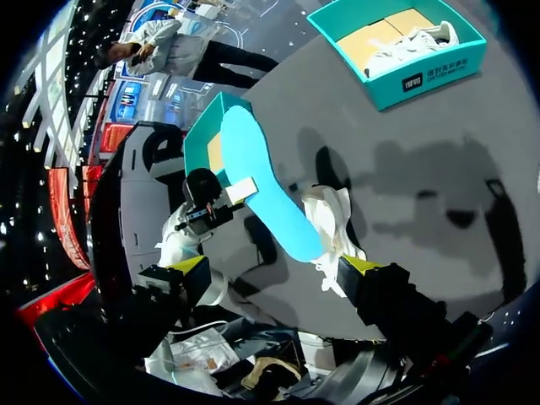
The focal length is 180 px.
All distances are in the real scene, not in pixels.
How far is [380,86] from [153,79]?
264.92 inches

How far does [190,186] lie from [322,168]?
1.093 feet

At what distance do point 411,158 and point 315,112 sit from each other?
0.290 metres

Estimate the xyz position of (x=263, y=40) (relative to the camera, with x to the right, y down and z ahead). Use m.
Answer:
(-0.127, -1.886, 1.600)

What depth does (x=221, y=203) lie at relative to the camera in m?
0.256

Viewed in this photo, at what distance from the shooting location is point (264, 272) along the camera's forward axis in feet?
2.048

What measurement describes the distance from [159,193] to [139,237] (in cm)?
74.0

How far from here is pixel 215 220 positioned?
0.287 meters

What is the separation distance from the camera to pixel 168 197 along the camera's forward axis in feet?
7.892

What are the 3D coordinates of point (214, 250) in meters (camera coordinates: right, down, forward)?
(-0.310, 0.292, 0.870)

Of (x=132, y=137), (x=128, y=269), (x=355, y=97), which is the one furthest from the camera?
(x=132, y=137)

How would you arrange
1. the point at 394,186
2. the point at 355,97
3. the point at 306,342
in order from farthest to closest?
the point at 306,342
the point at 355,97
the point at 394,186

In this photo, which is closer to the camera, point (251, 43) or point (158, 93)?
point (251, 43)

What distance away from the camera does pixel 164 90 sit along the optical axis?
13.678 ft

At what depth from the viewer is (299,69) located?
491mm

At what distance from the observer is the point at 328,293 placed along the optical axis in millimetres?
448

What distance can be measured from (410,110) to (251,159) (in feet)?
1.254

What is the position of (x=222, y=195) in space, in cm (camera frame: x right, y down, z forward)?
(-7.4, 0.1, 24.9)

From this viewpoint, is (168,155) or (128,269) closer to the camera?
(128,269)

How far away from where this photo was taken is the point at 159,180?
92.69 inches

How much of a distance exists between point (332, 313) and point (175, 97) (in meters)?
5.790

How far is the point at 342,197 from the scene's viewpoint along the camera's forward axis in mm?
422

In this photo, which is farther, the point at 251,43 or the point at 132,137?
the point at 132,137
